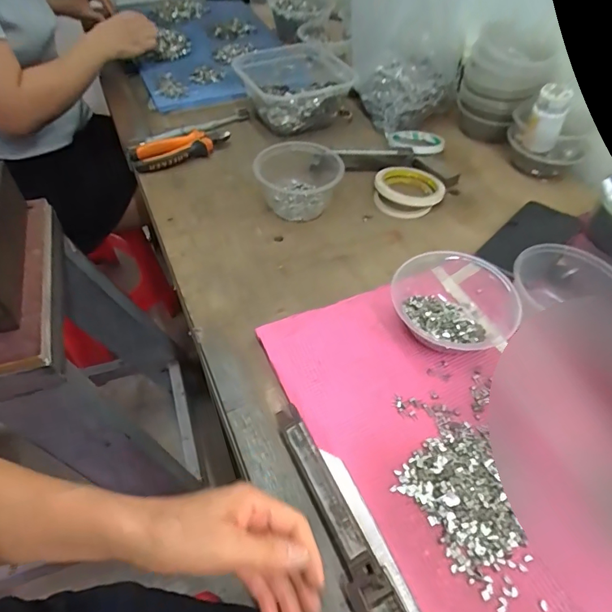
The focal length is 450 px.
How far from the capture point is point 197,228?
566mm

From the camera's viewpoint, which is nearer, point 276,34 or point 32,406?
point 32,406

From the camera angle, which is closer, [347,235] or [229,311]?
[229,311]

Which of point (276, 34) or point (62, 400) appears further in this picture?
point (276, 34)

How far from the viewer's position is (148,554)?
30.0 cm

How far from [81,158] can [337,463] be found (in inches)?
30.93

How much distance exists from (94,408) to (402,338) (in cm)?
42.6

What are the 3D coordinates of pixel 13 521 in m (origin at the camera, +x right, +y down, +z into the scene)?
(-0.201, 0.148, 0.306)

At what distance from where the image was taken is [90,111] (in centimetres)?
97.4

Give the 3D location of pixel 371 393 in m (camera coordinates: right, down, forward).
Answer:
(0.063, 0.084, 0.427)

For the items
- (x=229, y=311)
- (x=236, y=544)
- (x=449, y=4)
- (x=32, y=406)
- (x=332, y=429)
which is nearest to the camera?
(x=236, y=544)

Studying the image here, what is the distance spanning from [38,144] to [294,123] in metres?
0.49

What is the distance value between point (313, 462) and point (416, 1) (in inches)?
26.88

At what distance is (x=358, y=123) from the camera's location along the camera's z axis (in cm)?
76.1

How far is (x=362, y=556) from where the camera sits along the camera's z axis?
1.061 feet

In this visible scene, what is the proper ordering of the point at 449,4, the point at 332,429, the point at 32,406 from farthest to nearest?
1. the point at 449,4
2. the point at 32,406
3. the point at 332,429

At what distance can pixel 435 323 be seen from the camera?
17.81 inches

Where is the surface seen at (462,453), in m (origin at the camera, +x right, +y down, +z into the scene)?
(0.136, 0.128, 0.385)

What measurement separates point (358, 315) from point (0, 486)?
0.34m

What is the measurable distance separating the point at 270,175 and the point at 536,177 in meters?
0.41

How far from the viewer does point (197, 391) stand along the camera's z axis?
3.876ft

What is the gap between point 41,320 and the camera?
0.53 meters

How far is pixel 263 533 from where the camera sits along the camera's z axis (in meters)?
0.32
